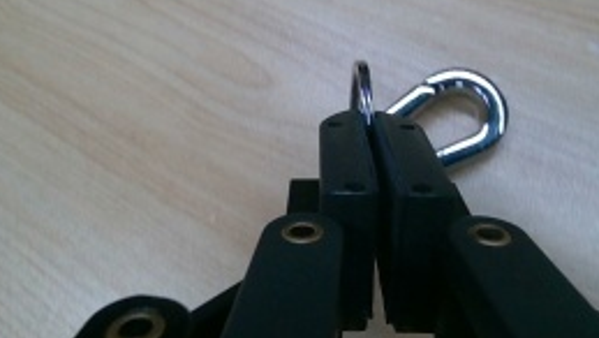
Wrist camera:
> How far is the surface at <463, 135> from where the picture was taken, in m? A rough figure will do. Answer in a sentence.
The distance from the camera to the surface at <463, 135> is 0.12 m.
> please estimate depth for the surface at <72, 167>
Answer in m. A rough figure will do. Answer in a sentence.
The distance from the camera to the surface at <72, 167> is 0.15 m.
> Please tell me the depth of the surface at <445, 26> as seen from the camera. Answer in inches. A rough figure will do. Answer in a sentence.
The surface at <445, 26> is at a depth of 5 in.
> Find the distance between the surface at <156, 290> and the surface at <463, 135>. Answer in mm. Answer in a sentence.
The surface at <463, 135> lies at a distance from the surface at <156, 290> of about 86 mm.
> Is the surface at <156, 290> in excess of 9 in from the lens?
no
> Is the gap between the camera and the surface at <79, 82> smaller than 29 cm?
yes
